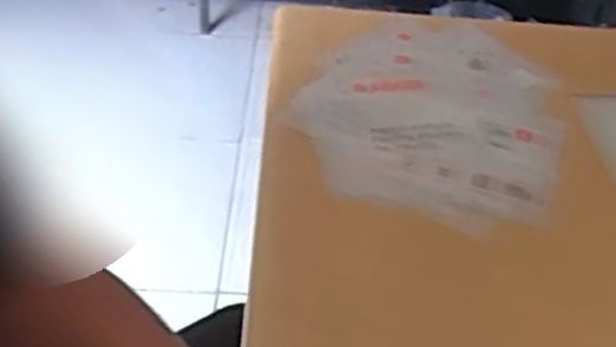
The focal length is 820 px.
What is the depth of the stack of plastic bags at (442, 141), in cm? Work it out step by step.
Endpoints: (289, 124), (563, 126)
True size ≈ 20.3 cm
Apparent size = √((563 - 289)² + (126 - 124)²) = 274 px
Distance from the camera = focal length × true size / apparent size = 820 × 20.3 / 274 = 60.8 cm
